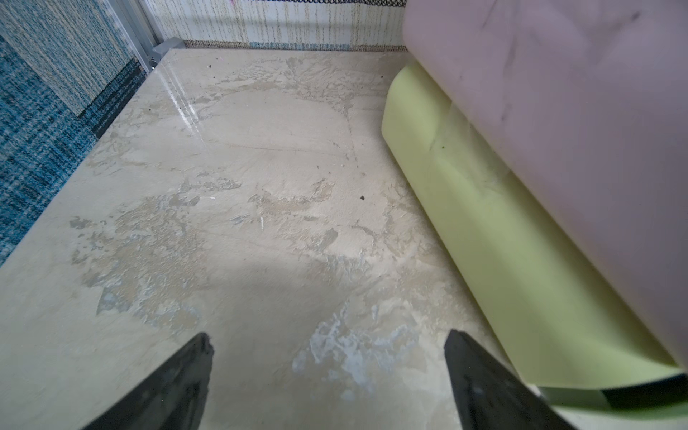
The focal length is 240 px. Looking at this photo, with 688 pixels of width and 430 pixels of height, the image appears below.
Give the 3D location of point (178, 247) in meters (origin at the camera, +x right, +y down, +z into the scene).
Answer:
(-0.118, 0.027, 0.184)

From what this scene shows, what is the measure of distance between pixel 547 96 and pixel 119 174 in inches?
12.19

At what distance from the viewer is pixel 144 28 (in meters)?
0.34

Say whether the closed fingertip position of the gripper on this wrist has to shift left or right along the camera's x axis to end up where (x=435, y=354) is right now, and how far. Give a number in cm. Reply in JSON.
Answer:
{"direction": "right", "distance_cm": 6.2}

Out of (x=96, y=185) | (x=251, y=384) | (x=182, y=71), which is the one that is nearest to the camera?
(x=251, y=384)

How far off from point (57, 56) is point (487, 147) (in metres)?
0.42

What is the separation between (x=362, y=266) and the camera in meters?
0.18

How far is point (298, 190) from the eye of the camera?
0.21 meters

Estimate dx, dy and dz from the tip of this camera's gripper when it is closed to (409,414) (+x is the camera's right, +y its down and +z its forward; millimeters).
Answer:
(41, 54, 35)

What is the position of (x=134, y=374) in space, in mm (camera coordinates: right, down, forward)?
(-116, 91, 140)

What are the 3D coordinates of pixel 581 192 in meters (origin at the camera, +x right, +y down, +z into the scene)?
(0.091, -0.006, 0.088)

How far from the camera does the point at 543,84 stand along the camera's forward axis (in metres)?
0.09

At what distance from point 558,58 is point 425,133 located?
3.24 inches

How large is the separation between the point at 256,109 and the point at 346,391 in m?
0.26

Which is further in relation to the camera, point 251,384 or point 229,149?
point 229,149

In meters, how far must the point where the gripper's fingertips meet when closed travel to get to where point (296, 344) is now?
0.06

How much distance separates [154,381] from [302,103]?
0.26m

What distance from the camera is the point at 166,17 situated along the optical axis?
1.111 ft

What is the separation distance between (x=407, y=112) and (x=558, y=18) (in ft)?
0.33

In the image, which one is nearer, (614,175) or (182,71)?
(614,175)

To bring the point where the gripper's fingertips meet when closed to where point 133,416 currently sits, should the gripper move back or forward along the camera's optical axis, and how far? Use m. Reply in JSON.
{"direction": "back", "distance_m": 0.038}

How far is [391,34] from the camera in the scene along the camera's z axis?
0.35 metres

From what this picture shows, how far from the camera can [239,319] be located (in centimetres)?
15.6

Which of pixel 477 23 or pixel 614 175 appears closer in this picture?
pixel 614 175

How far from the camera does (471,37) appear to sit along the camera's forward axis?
112mm

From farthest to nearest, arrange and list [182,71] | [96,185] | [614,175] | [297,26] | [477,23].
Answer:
[297,26] → [182,71] → [96,185] → [477,23] → [614,175]

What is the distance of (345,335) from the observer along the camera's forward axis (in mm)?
151
